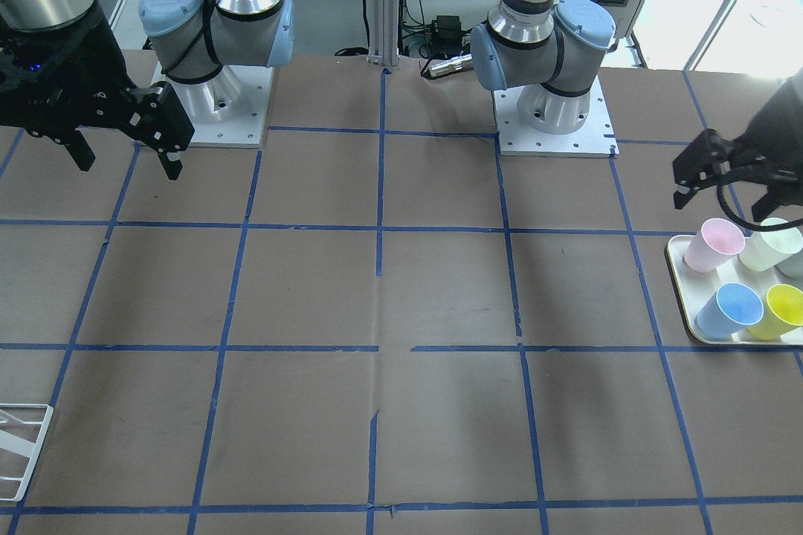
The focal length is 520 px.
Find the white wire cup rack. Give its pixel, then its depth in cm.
(6, 441), 69.1 cm
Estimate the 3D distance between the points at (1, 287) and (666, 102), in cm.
136.2
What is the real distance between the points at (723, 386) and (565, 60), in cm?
62.6
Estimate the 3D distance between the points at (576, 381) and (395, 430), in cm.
30.1
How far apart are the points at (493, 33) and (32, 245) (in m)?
0.891
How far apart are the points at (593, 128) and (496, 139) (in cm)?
21.1
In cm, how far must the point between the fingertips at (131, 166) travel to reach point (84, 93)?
12.2
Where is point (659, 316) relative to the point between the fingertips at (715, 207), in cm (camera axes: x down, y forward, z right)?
15.0, 31.9, 8.4
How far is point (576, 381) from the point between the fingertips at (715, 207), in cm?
36.4
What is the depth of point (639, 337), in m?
0.882
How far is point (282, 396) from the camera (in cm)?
80.5
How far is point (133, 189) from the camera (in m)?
0.987
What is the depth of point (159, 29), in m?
0.897
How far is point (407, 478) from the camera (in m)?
0.750
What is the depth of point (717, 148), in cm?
49.1
